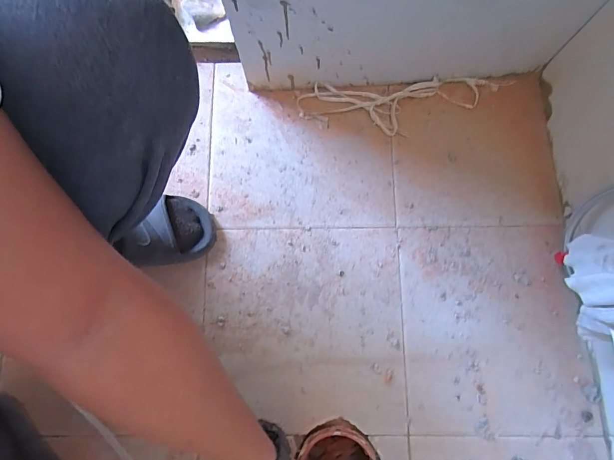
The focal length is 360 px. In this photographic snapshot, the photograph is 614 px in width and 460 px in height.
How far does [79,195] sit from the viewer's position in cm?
21.9

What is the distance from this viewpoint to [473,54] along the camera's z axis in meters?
0.57

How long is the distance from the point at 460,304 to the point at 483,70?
39.1 cm

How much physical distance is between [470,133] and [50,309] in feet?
2.01

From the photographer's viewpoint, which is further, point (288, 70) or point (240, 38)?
point (288, 70)

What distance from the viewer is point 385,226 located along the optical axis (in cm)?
57.5

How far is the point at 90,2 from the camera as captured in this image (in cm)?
17.7

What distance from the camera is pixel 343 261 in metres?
0.56

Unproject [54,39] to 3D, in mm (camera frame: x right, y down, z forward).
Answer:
(-118, -89, 168)

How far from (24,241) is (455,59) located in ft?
2.02

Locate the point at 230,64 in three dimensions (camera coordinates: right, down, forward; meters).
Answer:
(-0.140, -0.303, 0.657)

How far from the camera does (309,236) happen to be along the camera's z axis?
1.880 ft

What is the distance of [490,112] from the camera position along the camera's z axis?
0.60m

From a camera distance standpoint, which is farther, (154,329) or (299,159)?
(299,159)

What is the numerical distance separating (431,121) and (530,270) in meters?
0.29

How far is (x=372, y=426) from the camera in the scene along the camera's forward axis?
1.704 ft

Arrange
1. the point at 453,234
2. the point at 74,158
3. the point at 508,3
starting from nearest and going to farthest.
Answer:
1. the point at 74,158
2. the point at 508,3
3. the point at 453,234

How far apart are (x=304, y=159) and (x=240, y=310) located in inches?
10.46

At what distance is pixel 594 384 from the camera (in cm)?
52.3

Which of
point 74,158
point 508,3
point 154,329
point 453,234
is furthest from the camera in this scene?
point 453,234

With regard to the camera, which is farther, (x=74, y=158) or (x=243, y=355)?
(x=243, y=355)

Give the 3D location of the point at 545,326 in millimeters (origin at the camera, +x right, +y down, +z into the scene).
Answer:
(356, 144, 537)

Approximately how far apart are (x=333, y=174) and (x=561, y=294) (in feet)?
1.31
